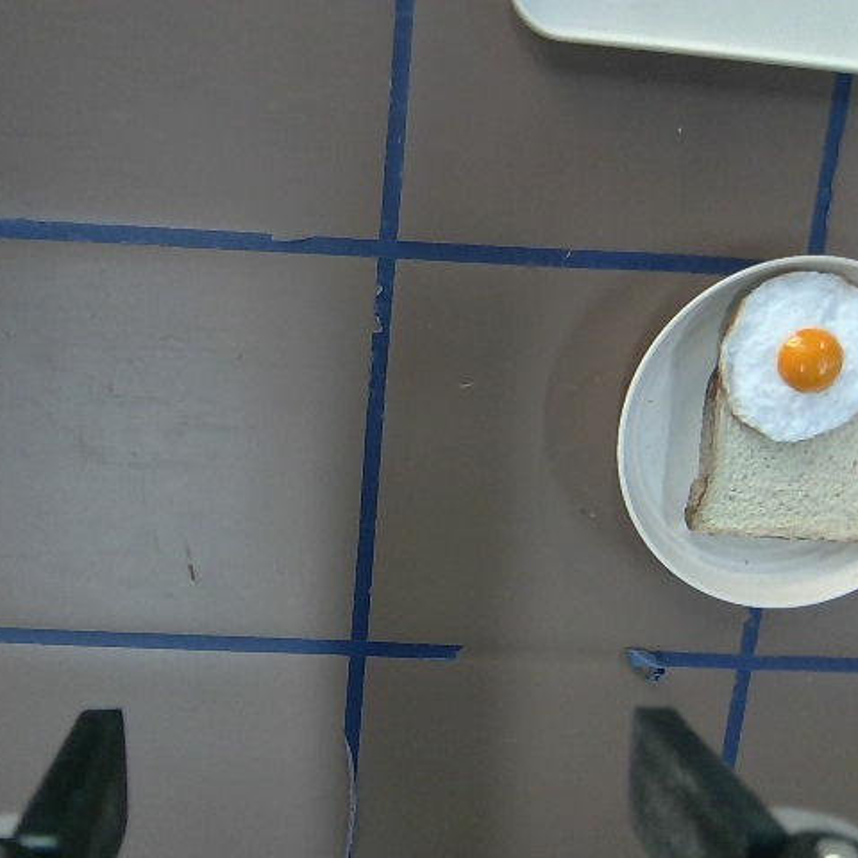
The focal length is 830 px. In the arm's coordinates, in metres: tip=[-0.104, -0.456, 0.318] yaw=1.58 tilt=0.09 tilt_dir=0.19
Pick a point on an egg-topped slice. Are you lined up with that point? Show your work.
Egg-topped slice: pixel (796, 353)
Where the gripper would land: (319, 423)
Gap right in the image ≈ 0.255 m
Gap up in the image ≈ 0.041 m
Image right, in the arm's axes = (cos(yaw), sin(yaw)) = (cos(1.58), sin(1.58)) = (-0.009, 1.000)
Image up, in the arm's axes = (-sin(yaw), cos(yaw)) = (-1.000, -0.009)
Move = gap right × image right + gap up × image up = 0.255 × (-0.009, 1.000) + 0.041 × (-1.000, -0.009) = (-0.043, 0.255) m
New position = tip + move = (-0.104, -0.456) + (-0.043, 0.255) = (-0.147, -0.201) m
Length of the move = √((-0.043)² + 0.255²) = 0.259 m
Lined up (within 0.02 m)? 0.259 ≥ 0.02, so no
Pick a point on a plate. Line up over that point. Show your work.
Plate: pixel (744, 571)
Where the gripper would land: (319, 423)
Gap right in the image ≈ 0.253 m
Gap up in the image ≈ -0.092 m
Image right, in the arm's axes = (cos(yaw), sin(yaw)) = (cos(1.58), sin(1.58)) = (-0.009, 1.000)
Image up, in the arm's axes = (-sin(yaw), cos(yaw)) = (-1.000, -0.009)
Move = gap right × image right + gap up × image up = 0.253 × (-0.009, 1.000) + (-0.092) × (-1.000, -0.009) = (0.090, 0.254) m
New position = tip + move = (-0.104, -0.456) + (0.090, 0.254) = (-0.014, -0.202) m
Length of the move = √(0.090² + 0.254²) = 0.269 m
Already lined up (within 0.02 m)? 0.269 ≥ 0.02, so no
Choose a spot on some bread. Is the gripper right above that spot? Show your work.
Bread: pixel (760, 487)
Where the gripper would land: (319, 423)
Gap right in the image ≈ 0.251 m
Gap up in the image ≈ -0.037 m
Image right, in the arm's axes = (cos(yaw), sin(yaw)) = (cos(1.58), sin(1.58)) = (-0.009, 1.000)
Image up, in the arm's axes = (-sin(yaw), cos(yaw)) = (-1.000, -0.009)
Move = gap right × image right + gap up × image up = 0.251 × (-0.009, 1.000) + (-0.037) × (-1.000, -0.009) = (0.035, 0.251) m
New position = tip + move = (-0.104, -0.456) + (0.035, 0.251) = (-0.069, -0.205) m
Length of the move = √(0.035² + 0.251²) = 0.253 m
Lined up (within 0.02 m)? 0.253 ≥ 0.02, so no
